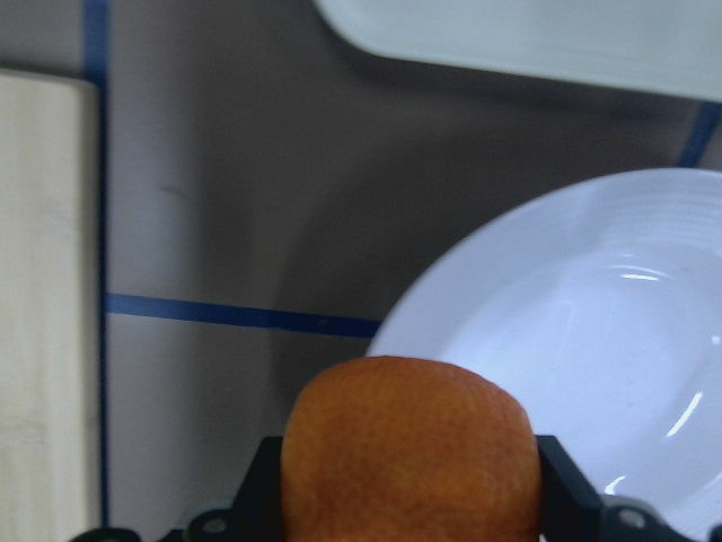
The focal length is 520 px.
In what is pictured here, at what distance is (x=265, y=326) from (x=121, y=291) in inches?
2.41

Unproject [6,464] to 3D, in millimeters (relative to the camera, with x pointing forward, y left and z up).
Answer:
(245, 170, -92)

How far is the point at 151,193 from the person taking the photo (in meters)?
0.20

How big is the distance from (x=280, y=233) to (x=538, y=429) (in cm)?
15.4

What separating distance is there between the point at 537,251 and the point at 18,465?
0.26 meters

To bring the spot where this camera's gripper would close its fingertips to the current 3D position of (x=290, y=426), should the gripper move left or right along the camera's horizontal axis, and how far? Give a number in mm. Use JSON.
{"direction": "left", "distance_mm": 33}

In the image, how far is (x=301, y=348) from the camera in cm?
23.2

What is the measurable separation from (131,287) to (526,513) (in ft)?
0.56

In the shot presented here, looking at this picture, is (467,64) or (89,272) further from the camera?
(89,272)

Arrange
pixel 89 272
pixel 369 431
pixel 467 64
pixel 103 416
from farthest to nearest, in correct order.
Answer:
1. pixel 103 416
2. pixel 89 272
3. pixel 467 64
4. pixel 369 431

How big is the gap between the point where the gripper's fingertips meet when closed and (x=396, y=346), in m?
0.06

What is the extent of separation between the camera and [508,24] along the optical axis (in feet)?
0.62

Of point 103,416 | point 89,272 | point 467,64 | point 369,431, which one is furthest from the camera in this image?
point 103,416

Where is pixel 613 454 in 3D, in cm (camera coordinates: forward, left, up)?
(24.7, -11.7, -8.8)

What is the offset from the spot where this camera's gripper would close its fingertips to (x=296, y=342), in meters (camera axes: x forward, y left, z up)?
(0.070, 0.043, 0.026)

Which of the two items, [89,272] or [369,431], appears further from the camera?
[89,272]

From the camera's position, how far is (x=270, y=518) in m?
0.12

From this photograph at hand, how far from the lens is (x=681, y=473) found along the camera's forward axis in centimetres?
24.2

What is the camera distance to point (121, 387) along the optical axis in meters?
0.23

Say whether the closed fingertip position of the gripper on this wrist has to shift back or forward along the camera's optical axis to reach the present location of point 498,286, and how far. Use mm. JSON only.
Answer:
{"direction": "forward", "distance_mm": 56}

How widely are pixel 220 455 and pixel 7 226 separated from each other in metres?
0.14

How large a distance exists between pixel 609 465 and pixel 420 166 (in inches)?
6.68

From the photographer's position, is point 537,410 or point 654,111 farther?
point 537,410

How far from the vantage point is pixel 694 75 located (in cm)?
20.0

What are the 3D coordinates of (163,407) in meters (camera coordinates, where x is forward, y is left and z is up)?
(0.239, 0.093, -0.063)

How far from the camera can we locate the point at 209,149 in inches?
7.81

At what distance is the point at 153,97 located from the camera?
0.624 ft
